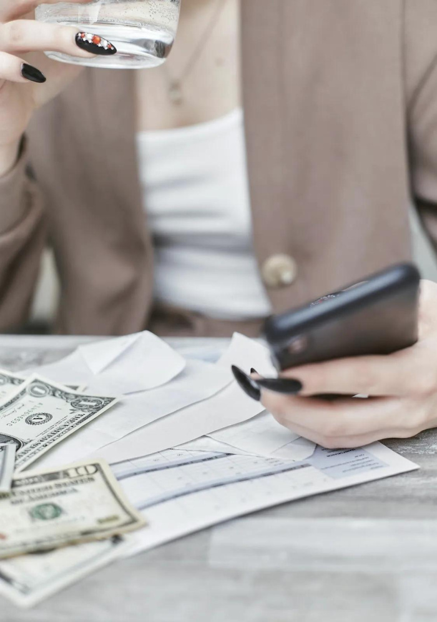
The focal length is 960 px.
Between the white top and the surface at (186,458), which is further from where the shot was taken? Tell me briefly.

The white top is further away.

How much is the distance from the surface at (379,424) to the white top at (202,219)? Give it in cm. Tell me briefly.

The distance is about 45.6 cm.

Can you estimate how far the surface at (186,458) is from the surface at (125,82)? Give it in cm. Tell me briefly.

approx 50.1 cm

